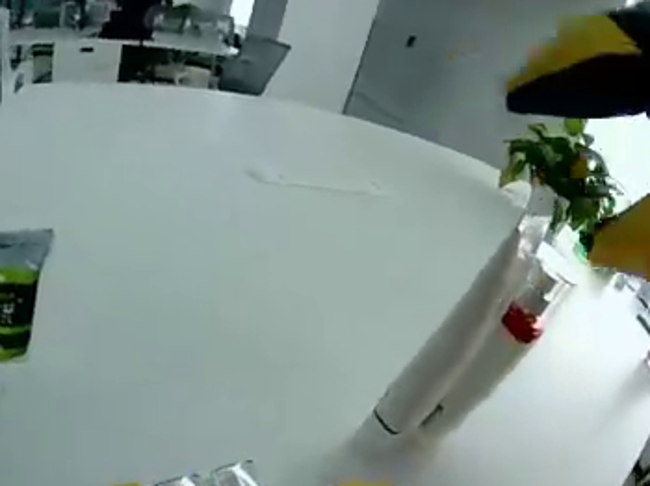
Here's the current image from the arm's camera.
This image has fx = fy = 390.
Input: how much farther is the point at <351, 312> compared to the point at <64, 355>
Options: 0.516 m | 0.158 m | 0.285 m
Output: 0.158 m
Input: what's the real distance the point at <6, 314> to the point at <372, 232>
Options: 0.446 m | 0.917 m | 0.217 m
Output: 0.446 m
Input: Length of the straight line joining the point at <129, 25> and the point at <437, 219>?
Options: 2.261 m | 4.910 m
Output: 2.261 m
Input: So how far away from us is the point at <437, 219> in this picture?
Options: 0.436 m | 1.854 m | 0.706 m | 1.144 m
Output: 0.706 m
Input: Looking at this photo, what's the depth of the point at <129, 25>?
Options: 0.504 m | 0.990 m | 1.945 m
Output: 1.945 m
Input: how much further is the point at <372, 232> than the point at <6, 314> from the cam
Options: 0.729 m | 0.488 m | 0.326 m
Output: 0.326 m
